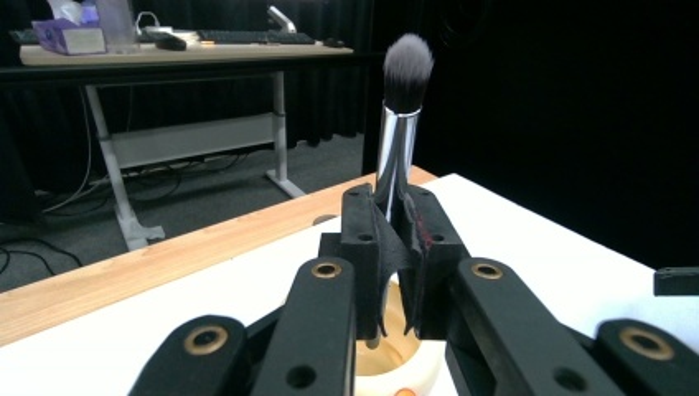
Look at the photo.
**What's the spatial distance between the surface at (277, 150) and the makeup brush at pixel (396, 149) (millimeters)? No need to be exact.**
~1785 mm.

**Estimate the distance between the camera and the surface at (619, 213). Give it in millimeters. No need to be exact.**
~854 mm.

**In this picture, how far from the camera is the makeup brush at pixel (396, 149) (millimeters)? No need to be exact.**
~93 mm.

